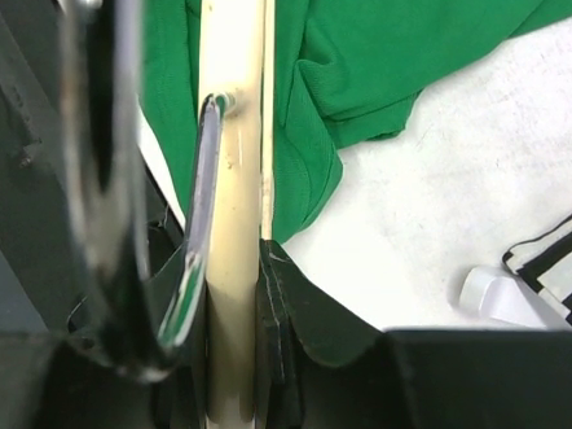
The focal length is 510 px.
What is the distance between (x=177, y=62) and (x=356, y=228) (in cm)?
16.4

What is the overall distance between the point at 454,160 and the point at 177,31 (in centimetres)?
20.0

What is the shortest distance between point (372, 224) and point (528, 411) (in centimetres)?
32.6

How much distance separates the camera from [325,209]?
1.164 ft

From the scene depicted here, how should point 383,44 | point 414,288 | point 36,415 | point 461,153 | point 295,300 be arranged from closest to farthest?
1. point 36,415
2. point 295,300
3. point 383,44
4. point 461,153
5. point 414,288

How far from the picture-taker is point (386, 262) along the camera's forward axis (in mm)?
361

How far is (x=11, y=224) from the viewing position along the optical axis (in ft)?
1.20

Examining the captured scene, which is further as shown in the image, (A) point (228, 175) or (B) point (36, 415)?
(A) point (228, 175)

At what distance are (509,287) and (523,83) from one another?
12.9 centimetres

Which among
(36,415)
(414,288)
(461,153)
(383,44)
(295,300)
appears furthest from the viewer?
(414,288)

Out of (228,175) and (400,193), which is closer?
(228,175)

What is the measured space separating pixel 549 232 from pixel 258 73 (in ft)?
1.00

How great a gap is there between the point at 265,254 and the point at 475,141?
0.26m

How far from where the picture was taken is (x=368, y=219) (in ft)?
1.17

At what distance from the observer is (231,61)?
9.9cm

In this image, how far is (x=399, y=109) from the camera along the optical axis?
1.034ft

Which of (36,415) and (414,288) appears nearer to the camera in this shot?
(36,415)

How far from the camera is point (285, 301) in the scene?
9.5 centimetres

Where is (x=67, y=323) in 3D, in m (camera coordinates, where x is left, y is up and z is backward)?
(0.164, -0.082, -0.373)

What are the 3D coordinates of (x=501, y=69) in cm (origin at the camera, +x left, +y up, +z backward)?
(-13.5, 9.2, -32.9)

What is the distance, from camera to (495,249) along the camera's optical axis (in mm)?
356

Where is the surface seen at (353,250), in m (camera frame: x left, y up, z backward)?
(-0.046, -0.024, -0.360)

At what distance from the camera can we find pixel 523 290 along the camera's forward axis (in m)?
0.34
